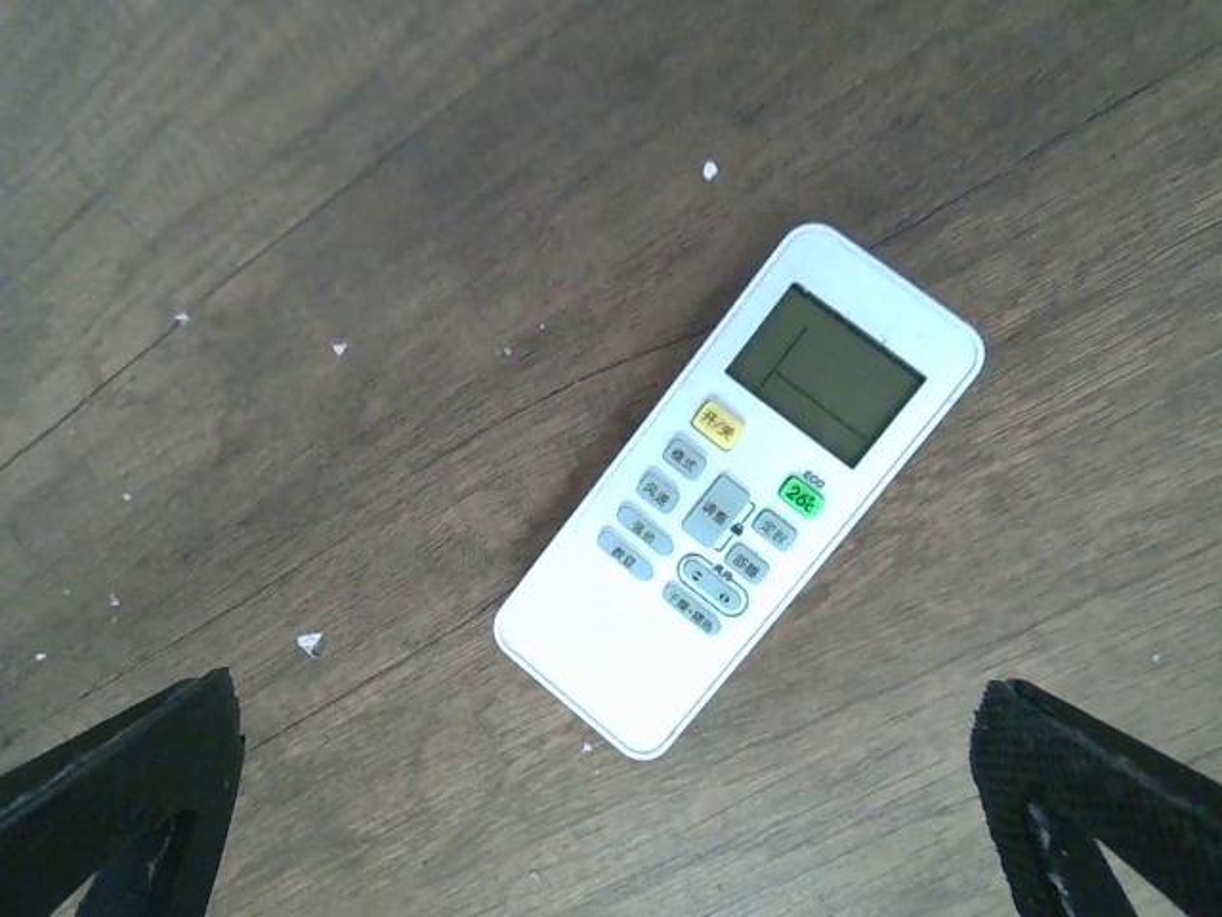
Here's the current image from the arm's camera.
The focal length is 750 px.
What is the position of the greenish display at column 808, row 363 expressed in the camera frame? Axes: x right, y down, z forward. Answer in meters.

(0.048, -0.022, 0.177)

